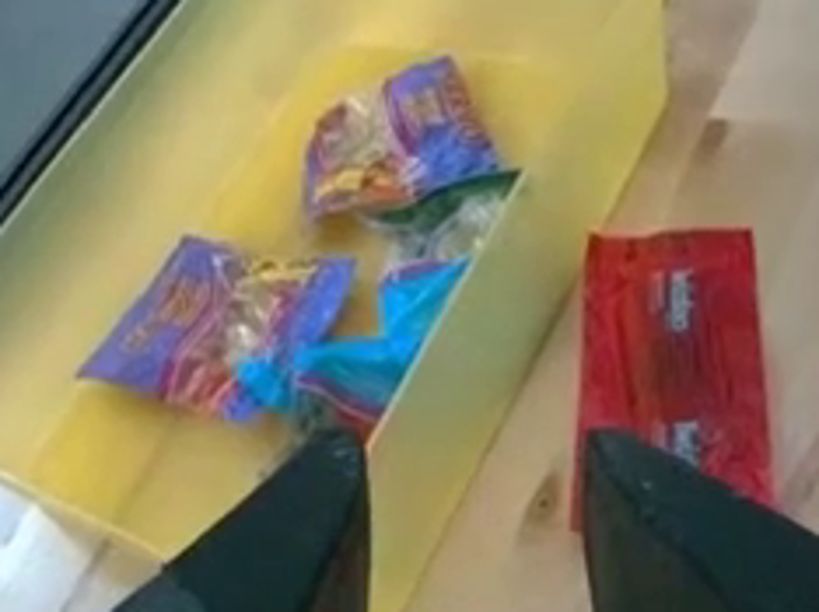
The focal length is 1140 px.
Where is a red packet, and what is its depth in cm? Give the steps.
Position in the image: (670, 288)
Edge pixels: (582, 368), (761, 368)
Apparent span = 761 − 582 = 179 px
Physical span ≈ 5.2 cm
Depth = focal length × physical span ÷ apparent span = 1140 × 5.2 ÷ 179 = 33.1 cm
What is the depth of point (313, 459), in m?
0.098
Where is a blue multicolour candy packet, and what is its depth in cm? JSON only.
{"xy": [229, 312], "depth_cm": 40.7}
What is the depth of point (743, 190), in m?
0.374
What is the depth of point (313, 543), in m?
0.080
